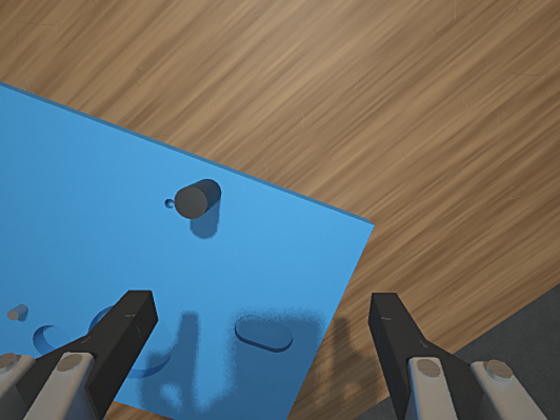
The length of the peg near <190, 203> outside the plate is 0.03 metres.
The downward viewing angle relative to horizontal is 77 degrees.
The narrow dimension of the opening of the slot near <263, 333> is 0.02 metres.
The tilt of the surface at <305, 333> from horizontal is 0 degrees.
